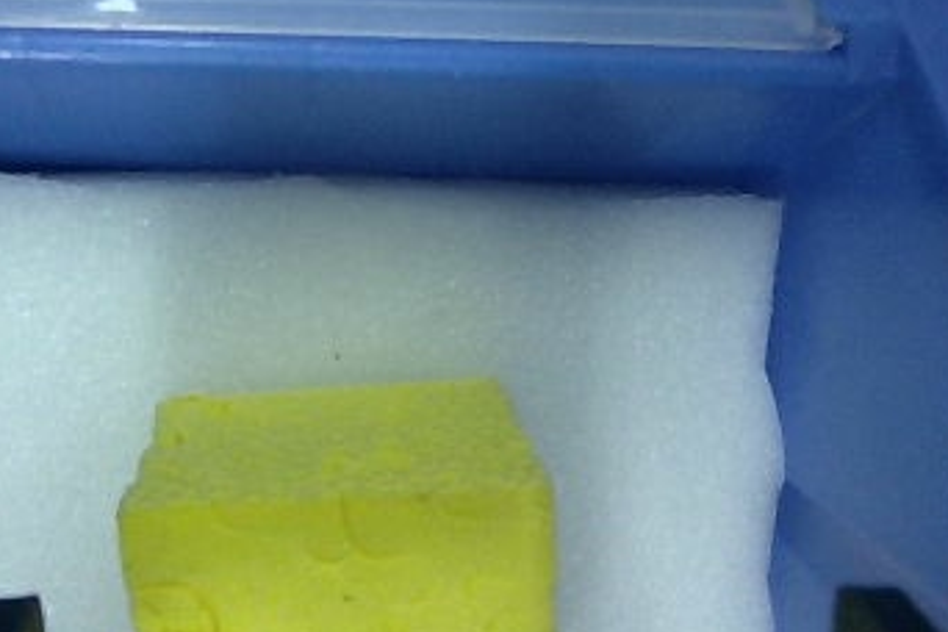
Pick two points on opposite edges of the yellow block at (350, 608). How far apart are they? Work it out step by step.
Actual size ≈ 5.5 cm
Opposite edges: (134, 616), (552, 601)
Size in pixels = √((552 - 134)² + (616 - 601)²) = 418 px
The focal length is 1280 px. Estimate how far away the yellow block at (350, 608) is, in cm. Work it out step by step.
Distance = focal length × actual size / size in pixels = 1280 × 5.5 / 418 = 16.8 cm
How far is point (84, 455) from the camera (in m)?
0.226
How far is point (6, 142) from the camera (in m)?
0.217
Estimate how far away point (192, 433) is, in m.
0.200
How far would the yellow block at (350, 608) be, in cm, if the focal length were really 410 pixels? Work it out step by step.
Distance = focal length × actual size / size in pixels = 410 × 5.5 / 418 = 5.4 cm
